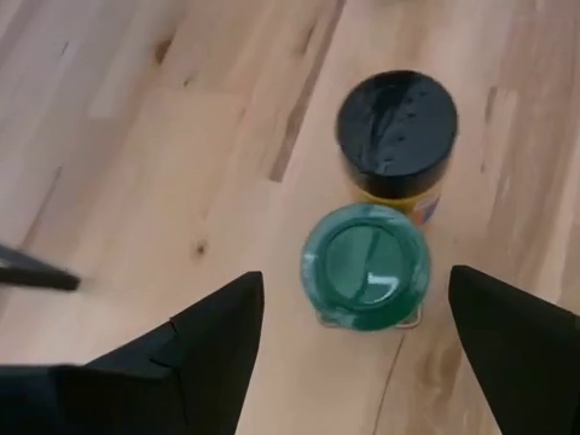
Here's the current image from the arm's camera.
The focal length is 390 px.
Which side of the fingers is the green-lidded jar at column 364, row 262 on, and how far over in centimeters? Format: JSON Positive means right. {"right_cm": 0.5}
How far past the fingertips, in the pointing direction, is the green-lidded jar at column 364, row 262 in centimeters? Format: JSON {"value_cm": 2.6}
